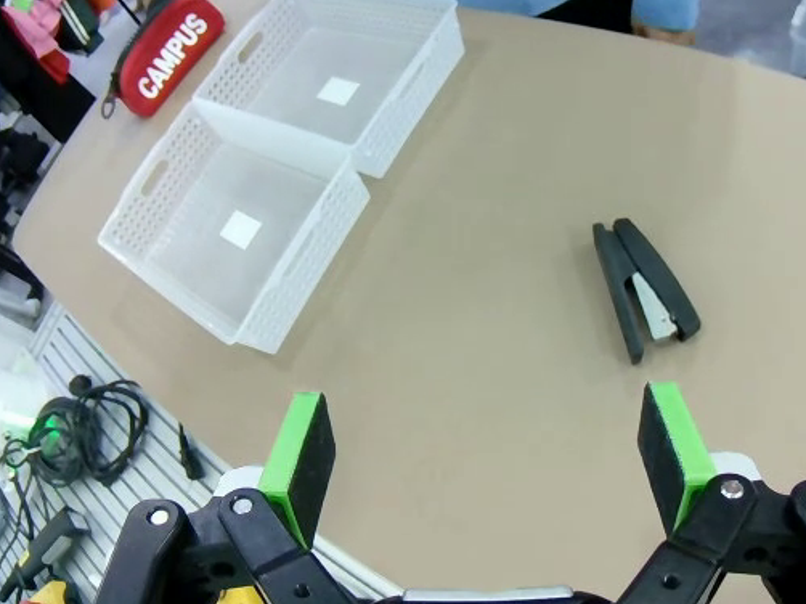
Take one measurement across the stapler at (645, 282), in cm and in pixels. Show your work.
Actual size ~ 5.3 cm
Edge pixels: (611, 294), (672, 274)
Size in pixels = sqrt((672 - 611)**2 + (294 - 274)**2) = 64 px
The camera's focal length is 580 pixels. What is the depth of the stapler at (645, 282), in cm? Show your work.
Depth = focal length * actual size / size in pixels = 580 * 5.3 / 64 = 48.0 cm
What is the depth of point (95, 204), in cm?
75.5
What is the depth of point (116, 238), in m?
0.619
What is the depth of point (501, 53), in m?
0.650
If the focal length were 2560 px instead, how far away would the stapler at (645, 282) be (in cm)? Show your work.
Depth = focal length * actual size / size in pixels = 2560 * 5.3 / 64 = 212.0 cm
